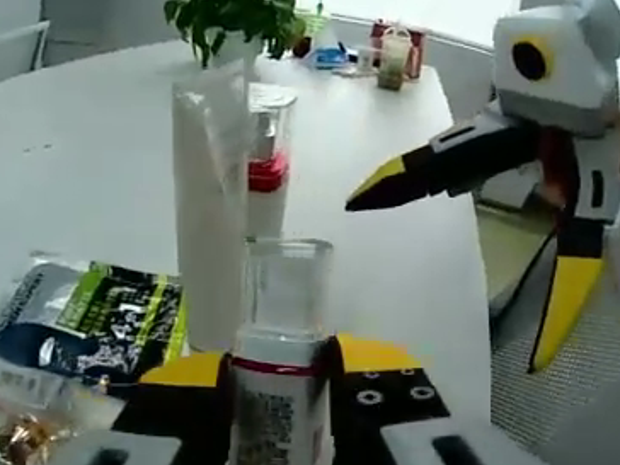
- What's the depth to the spot at 530,273?
- 27.8 cm
- Tell me the distance between the white tube at 210,215 and the flat green-and-dark sachet at 80,317.
- 17.0 cm
- What's the depth of the red-collared pump bottle at 268,155 in this frame?
- 18.6 cm
- How far does the camera sit from the potted plant at 234,7?
- 72.0 cm
- Camera-to-white tube at 210,215 range?
- 13.7 cm
- Camera distance of the flat green-and-dark sachet at 80,317?
- 22.2 cm
- At what distance from the camera does the spot at 433,355 appear?
- 25.7 cm
